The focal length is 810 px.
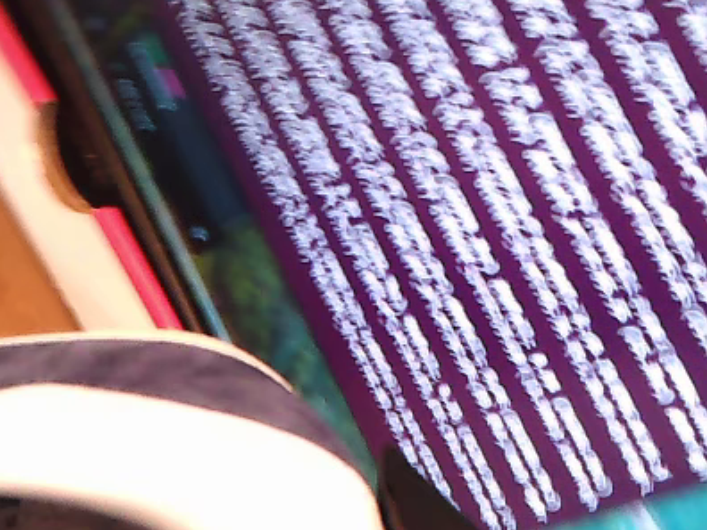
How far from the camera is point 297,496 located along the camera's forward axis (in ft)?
0.27

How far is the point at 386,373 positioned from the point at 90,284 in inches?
4.43

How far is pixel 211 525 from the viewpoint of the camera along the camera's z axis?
0.260 ft

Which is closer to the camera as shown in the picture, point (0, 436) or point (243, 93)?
point (0, 436)

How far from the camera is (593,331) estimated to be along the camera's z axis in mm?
218

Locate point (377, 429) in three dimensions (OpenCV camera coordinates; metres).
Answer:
(0.008, 0.053, 0.258)

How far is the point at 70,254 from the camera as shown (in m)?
0.29

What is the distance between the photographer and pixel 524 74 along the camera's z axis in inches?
8.47

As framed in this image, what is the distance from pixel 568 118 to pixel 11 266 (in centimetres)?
21.3

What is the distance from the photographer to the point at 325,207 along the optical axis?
25.2cm

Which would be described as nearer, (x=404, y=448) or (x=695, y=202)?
(x=695, y=202)

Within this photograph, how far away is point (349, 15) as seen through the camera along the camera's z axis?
0.24 meters

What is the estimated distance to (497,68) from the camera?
0.716ft

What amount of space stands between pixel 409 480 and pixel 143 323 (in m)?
0.18

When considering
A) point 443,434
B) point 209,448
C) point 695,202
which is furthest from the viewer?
point 443,434

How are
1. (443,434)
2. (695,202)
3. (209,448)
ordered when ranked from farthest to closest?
(443,434) → (695,202) → (209,448)

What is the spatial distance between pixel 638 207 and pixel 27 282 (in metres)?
0.22

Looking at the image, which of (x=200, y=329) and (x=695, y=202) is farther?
(x=200, y=329)

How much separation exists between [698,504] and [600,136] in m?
0.10

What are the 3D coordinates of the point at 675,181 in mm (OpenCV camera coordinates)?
(78, -20, 202)

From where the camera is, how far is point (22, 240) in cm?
30.0

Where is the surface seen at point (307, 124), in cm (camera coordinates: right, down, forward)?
(-1.4, -4.3, 25.0)

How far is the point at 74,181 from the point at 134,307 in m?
0.05
